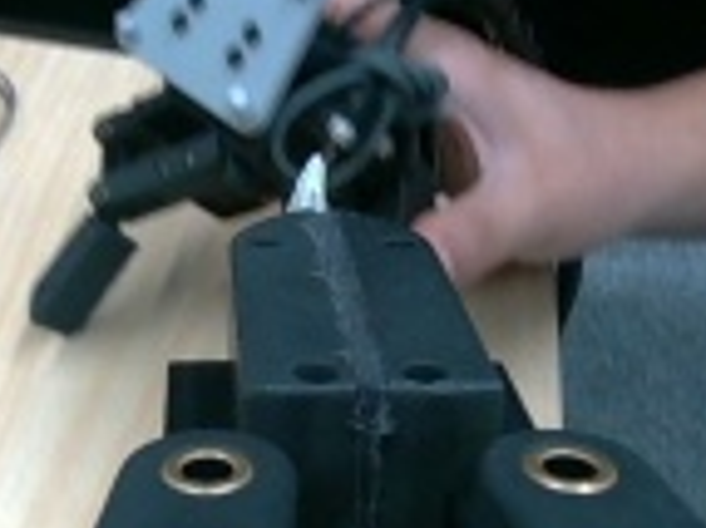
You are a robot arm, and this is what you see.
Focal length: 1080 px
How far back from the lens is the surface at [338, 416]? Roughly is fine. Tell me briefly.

About 9 cm from the camera.

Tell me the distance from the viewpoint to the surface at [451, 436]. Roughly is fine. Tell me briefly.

It's about 9 cm away.

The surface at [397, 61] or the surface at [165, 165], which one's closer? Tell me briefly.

The surface at [397, 61].

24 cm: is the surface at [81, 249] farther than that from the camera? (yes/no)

Yes.

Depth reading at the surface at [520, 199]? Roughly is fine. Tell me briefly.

It's roughly 34 cm from the lens.

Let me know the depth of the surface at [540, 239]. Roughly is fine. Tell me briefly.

Somewhere near 35 cm.

